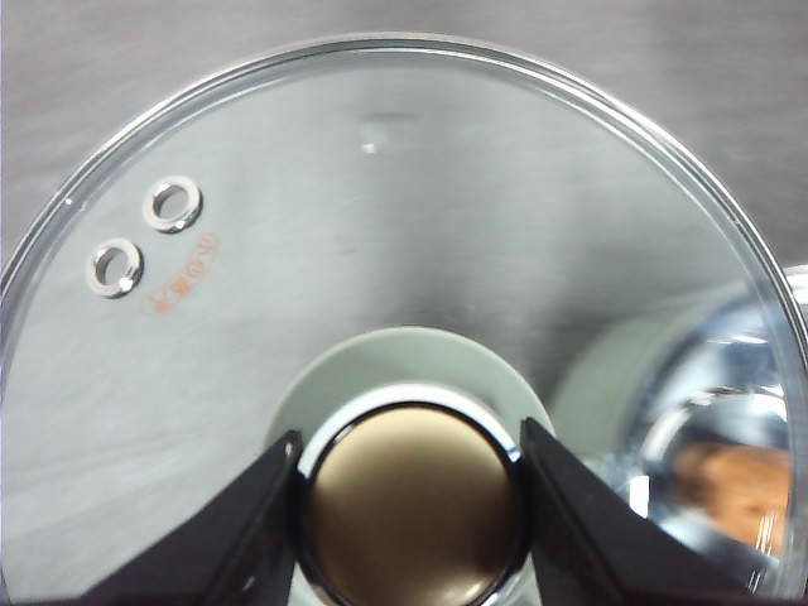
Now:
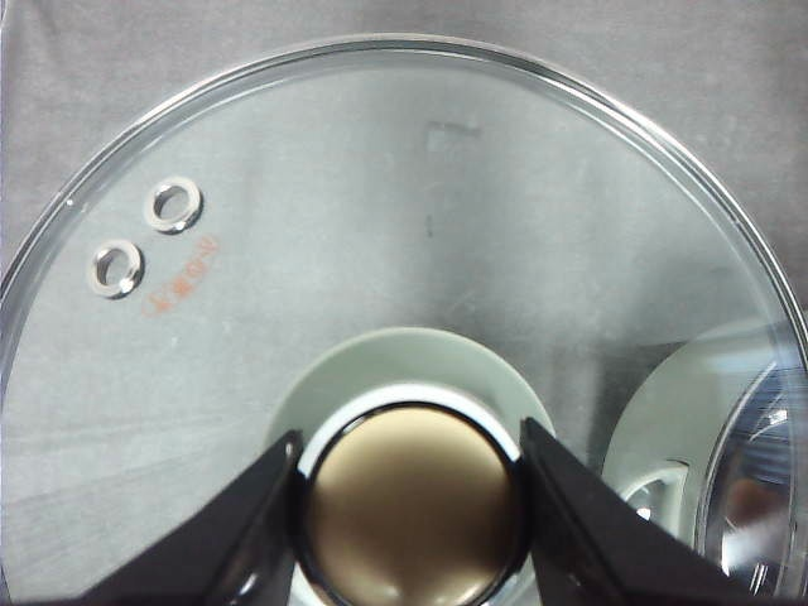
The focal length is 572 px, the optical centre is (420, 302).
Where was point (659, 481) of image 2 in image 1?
hidden
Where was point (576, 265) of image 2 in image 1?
[497, 265]
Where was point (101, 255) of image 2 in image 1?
moved
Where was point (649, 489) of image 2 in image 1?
hidden
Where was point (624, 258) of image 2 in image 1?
[541, 253]
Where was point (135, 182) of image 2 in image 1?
moved
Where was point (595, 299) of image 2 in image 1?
[519, 297]
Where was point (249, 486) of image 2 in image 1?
on the gripper
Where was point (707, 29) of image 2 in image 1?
[601, 20]
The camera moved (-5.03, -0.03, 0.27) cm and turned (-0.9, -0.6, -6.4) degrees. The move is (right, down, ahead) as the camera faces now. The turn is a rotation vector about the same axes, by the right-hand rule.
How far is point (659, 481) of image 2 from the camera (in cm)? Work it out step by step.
In image 1: hidden, so can't triangulate
Depth by eye ≈ 29.2 cm
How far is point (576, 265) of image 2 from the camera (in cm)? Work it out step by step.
In image 1: (497, 265)
Lens distortion: small
Without the rotation = (497, 265) rotated by (0.9, 0.6, 6.4) degrees = (507, 265)
Shift in x = 507 - 576 = -69 px
Pixels from centre = 507 - 420 = 87 px
Depth = (focal length · move right - pixels from centre · move ahead) / shift = (572 · (-5.03) - 87 · 0.27) / (-69) = (-2877.16 - 23.49) / (-69) = -2900.65 / (-69) = 42.0 cm
